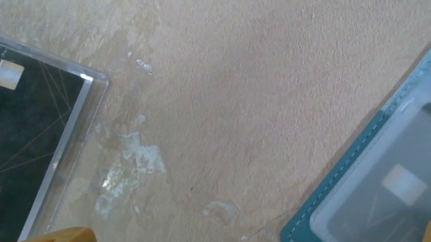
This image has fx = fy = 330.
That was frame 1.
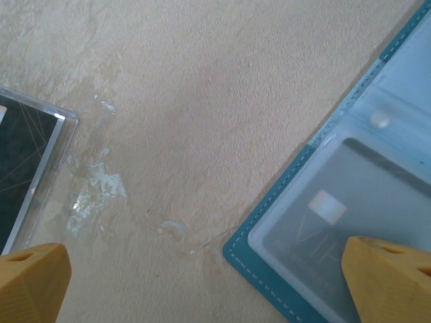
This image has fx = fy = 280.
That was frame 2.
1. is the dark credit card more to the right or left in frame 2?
Right
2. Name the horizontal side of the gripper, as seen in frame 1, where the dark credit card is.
Right
